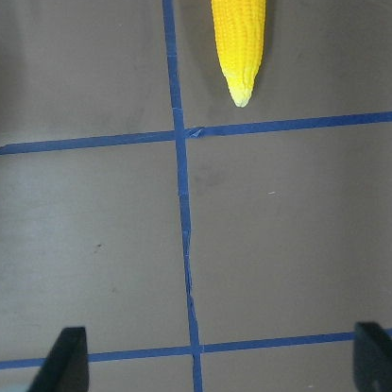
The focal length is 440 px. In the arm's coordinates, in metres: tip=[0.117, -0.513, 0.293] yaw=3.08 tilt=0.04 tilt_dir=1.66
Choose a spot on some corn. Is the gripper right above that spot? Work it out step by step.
Corn: at (237, 15)
Where the gripper would land: (196, 195)
Error right in the picture ≈ 0.037 m
Error up in the picture ≈ 0.166 m
Picture right, in the arm's axes = (cos(yaw), sin(yaw)) = (cos(3.08), sin(3.08)) = (-0.998, 0.062)
Picture up, in the arm's axes = (-sin(yaw), cos(yaw)) = (-0.062, -0.998)
Move = error right · picture right + error up · picture up = 0.037 · (-0.998, 0.062) + 0.166 · (-0.062, -0.998) = (-0.047, -0.163) m
Target = tip + move = (0.117, -0.513) + (-0.047, -0.163) = (0.070, -0.676) m
Distance to move = √((-0.047)² + (-0.163)²) = 0.170 m
Lined up (within 0.02 m)? 0.170 ≥ 0.02, so no
